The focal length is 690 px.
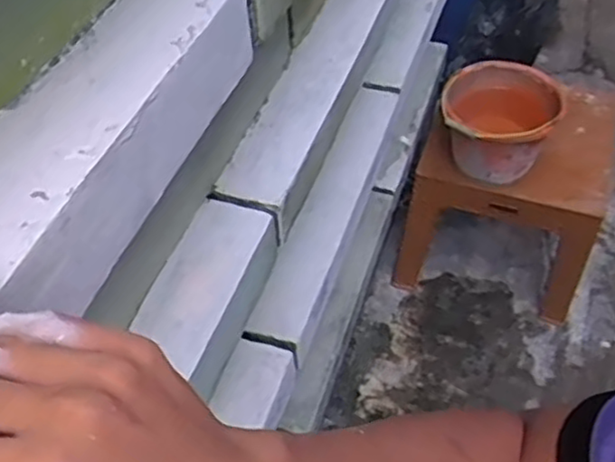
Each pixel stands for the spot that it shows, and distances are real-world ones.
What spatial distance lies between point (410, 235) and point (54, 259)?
1.666 metres

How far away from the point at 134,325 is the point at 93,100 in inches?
10.76

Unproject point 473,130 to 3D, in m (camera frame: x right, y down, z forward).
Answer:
(0.358, -0.216, 1.480)

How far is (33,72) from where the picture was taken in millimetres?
469

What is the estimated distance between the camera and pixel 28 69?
46.5 cm

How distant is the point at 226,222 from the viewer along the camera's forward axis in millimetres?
770

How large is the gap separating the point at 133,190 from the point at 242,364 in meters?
0.512

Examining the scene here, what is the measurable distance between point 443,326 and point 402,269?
0.242 meters

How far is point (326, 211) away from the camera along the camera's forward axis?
114.9 cm

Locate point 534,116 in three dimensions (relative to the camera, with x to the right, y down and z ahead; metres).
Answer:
(0.520, -0.262, 1.570)

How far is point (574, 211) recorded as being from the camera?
158.0cm

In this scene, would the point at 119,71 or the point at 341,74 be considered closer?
the point at 119,71

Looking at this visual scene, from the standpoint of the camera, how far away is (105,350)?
274 mm

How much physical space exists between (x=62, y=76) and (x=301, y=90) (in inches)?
18.30

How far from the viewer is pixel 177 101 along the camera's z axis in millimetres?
488

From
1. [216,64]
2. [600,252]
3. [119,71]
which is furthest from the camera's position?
[600,252]

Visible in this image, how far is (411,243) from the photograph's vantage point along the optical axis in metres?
2.014

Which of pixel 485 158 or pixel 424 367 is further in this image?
pixel 424 367

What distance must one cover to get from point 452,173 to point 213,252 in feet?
3.388

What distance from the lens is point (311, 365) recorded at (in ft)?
4.184

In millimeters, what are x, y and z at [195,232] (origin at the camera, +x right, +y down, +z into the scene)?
(-122, 1, 755)

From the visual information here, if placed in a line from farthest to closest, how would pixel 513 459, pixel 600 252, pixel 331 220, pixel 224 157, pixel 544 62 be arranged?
pixel 544 62 → pixel 600 252 → pixel 331 220 → pixel 224 157 → pixel 513 459

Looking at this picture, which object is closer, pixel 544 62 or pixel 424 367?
pixel 424 367
